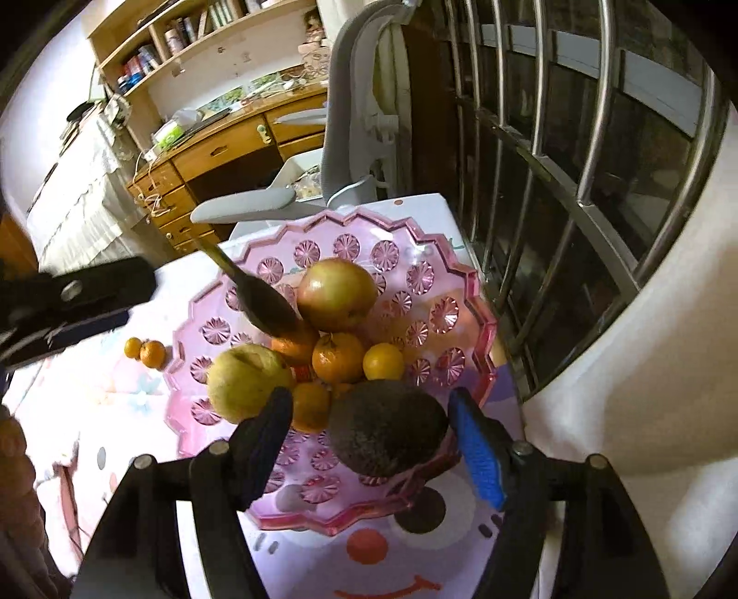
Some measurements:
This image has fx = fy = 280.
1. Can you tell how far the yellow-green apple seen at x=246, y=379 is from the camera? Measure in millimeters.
181
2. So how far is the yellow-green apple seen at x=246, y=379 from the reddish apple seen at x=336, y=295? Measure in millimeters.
91
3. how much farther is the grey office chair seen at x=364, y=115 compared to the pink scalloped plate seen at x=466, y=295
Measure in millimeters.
239
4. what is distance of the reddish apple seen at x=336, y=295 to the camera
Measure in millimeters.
209
